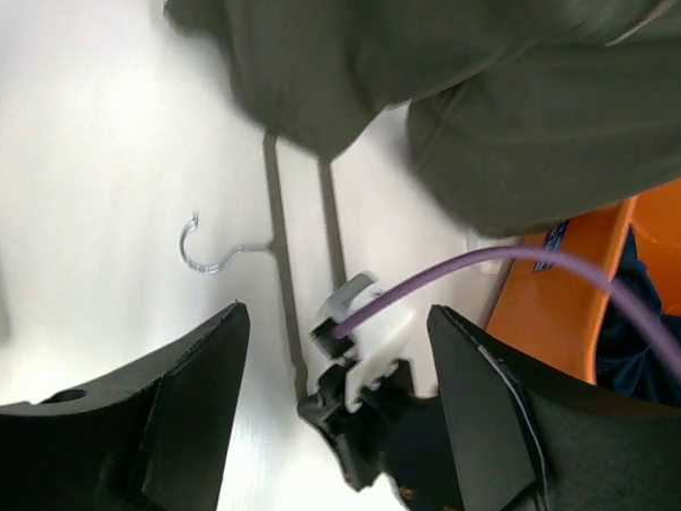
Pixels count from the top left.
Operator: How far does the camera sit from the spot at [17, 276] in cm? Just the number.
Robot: 32.3
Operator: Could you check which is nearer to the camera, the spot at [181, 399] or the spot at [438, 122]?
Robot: spot at [181, 399]
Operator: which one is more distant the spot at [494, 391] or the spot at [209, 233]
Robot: spot at [209, 233]
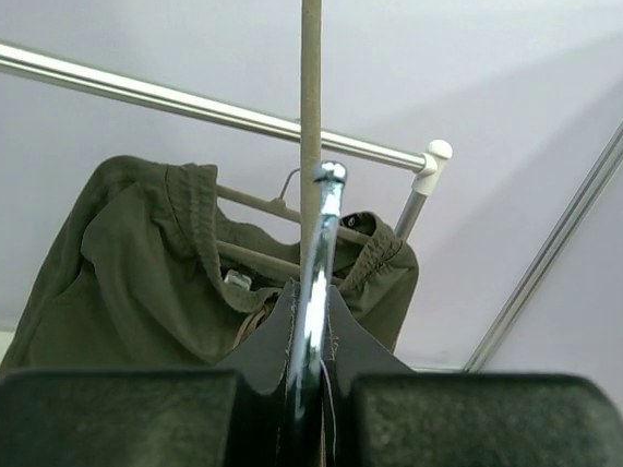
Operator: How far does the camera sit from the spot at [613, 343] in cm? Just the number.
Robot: 81.0
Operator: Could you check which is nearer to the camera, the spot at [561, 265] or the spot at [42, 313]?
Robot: spot at [42, 313]
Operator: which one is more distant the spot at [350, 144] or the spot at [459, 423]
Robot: spot at [350, 144]
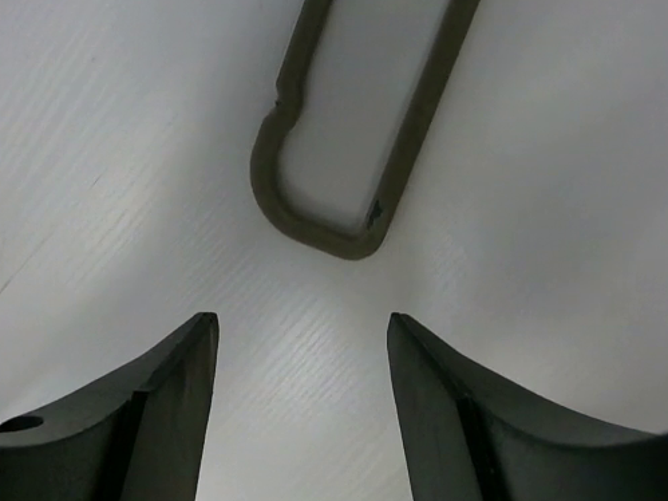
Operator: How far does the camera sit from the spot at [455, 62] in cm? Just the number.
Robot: 22.9
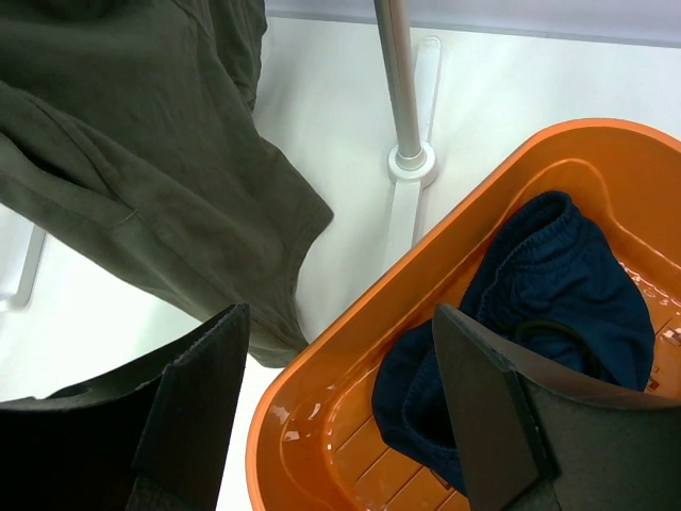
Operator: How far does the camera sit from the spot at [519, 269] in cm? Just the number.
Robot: 34.8
